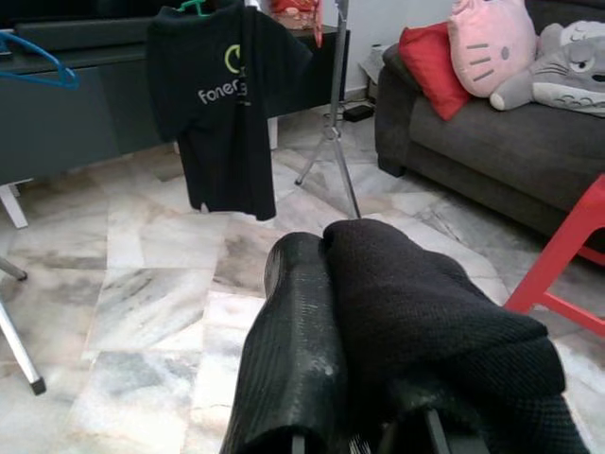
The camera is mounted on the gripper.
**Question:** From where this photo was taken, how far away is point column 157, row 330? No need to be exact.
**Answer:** around 1.1 m

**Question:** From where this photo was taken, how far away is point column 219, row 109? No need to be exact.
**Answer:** around 1.1 m

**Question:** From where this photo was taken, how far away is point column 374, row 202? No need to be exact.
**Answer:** around 1.6 m

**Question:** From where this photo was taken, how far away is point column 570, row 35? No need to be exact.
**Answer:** around 1.3 m

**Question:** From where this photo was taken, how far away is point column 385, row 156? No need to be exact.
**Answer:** around 1.7 m

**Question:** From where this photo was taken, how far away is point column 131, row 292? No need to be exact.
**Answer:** around 1.2 m

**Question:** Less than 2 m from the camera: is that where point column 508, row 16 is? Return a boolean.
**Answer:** true

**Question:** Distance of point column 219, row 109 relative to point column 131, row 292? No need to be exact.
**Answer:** around 0.6 m

